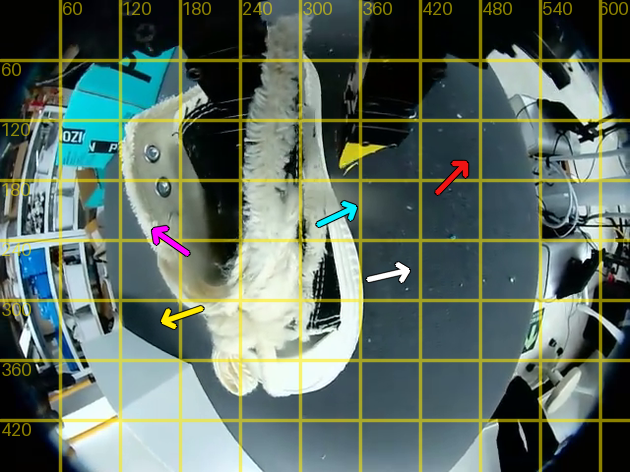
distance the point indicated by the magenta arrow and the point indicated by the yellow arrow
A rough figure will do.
Roughly 24 centimetres.
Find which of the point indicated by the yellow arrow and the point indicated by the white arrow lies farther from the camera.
The point indicated by the yellow arrow.
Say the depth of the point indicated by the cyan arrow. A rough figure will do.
Roughly 13 centimetres.
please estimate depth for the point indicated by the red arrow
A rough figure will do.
Roughly 10 centimetres.
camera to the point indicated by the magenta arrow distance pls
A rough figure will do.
Roughly 6 centimetres.
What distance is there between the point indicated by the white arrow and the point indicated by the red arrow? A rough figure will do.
Roughly 8 centimetres.
